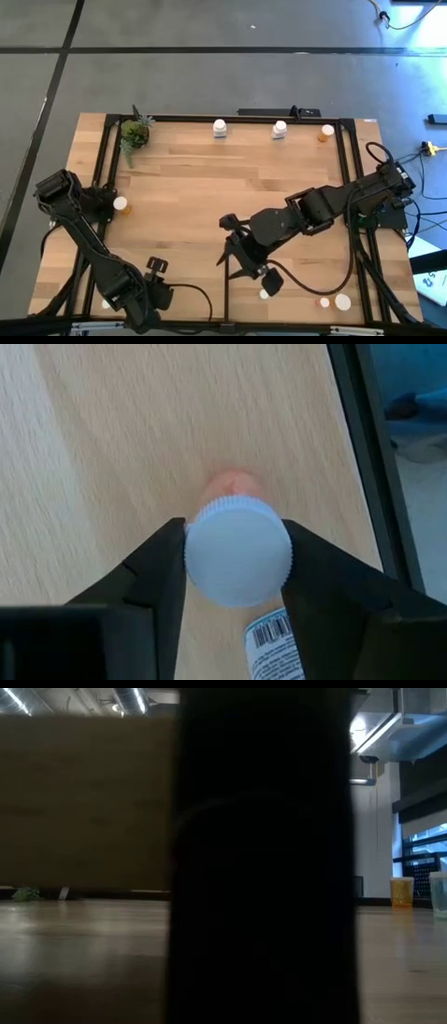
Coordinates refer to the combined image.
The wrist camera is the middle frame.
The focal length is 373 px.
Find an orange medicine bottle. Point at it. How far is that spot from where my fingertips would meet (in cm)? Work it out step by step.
Where the fingertips would meet: pixel (235, 541), depth ≈ 11.0 cm
Orange medicine bottle: pixel (237, 554), depth ≈ 9.1 cm
Forward = object depth - fingertip depth = 9.1 - 11.0 = -1.9 cm
Right of the fingertips ≈ -0.1 cm
Down from the fingertips ≈ 0.0 cm
Distance = sqrt(forward^2 + right^2 + down^2) = sqrt((-1.9)^2 + (-0.1)^2 + 0.0^2) = 1.9 cm
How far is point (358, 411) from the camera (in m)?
0.163
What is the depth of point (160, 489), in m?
0.155
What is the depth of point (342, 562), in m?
0.076
